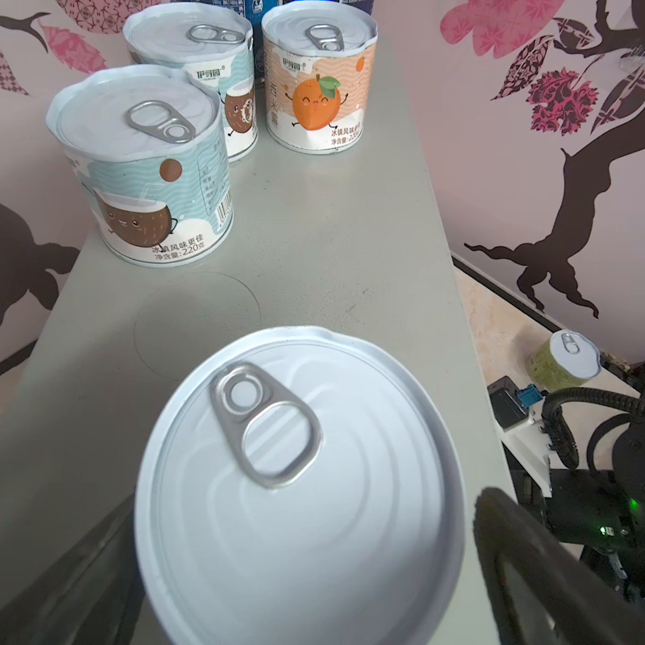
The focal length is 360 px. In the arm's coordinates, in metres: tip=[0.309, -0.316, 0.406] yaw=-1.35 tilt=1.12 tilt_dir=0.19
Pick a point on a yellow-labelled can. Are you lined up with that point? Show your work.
Yellow-labelled can: at (295, 503)
Spot straight below the gripper: (308, 515)
Error right in the image ≈ -0.004 m
Error up in the image ≈ 0.000 m
Image right, in the arm's axes = (cos(yaw), sin(yaw)) = (cos(-1.35), sin(-1.35)) = (0.219, -0.976)
Image up, in the arm's axes = (-sin(yaw), cos(yaw)) = (0.976, 0.219)
Move = error right × image right + error up × image up = -0.004 × (0.219, -0.976) + 0.000 × (0.976, 0.219) = (-0.001, 0.004) m
Goal = tip + move = (0.309, -0.316) + (-0.001, 0.004) = (0.308, -0.312) m
Distance to move = √((-0.001)² + 0.004²) = 0.004 m
Lined up (within 0.02 m)? 0.004 < 0.02, so yes
